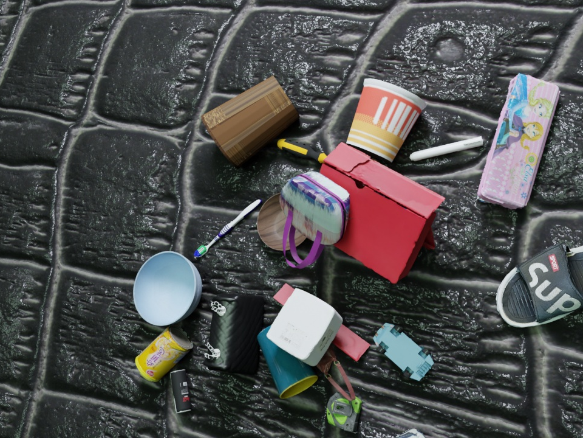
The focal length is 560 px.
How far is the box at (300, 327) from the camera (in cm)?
99.9
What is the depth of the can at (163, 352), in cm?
113.6
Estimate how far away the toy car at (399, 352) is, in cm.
97.6
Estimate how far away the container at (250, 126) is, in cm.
114.8
